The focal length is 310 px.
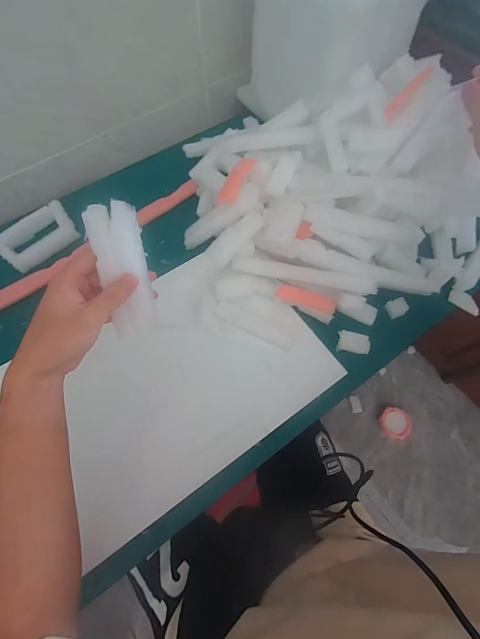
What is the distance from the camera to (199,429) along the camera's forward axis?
52.7 centimetres

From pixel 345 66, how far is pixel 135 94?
38.4cm

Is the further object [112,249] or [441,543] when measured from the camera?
[441,543]

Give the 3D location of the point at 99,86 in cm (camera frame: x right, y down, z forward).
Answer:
(-25.0, -41.5, 56.0)

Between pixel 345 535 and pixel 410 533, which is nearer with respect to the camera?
pixel 345 535

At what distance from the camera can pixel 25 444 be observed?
0.879ft

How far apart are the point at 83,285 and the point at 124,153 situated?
0.490m

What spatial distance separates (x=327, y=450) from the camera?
21.32 inches

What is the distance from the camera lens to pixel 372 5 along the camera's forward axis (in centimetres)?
41.2

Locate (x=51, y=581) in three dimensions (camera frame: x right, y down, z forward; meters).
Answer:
(-0.163, 0.227, 0.272)

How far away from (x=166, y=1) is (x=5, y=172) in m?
0.396

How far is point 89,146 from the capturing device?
0.619m

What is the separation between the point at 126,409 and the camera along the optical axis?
0.499 m

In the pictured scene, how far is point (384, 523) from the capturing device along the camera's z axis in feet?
3.301

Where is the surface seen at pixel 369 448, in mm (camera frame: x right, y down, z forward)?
(454, 450, 1083)

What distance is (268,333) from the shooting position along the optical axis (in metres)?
0.483

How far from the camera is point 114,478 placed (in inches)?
19.33

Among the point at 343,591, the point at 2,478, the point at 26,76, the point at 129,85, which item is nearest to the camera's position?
the point at 2,478

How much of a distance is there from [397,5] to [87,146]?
562mm

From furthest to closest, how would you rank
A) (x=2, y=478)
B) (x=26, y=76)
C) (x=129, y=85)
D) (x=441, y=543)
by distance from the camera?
(x=441, y=543) > (x=129, y=85) > (x=26, y=76) > (x=2, y=478)

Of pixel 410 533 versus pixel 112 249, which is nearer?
pixel 112 249

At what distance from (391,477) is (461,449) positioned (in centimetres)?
28.1

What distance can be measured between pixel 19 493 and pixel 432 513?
1217 millimetres
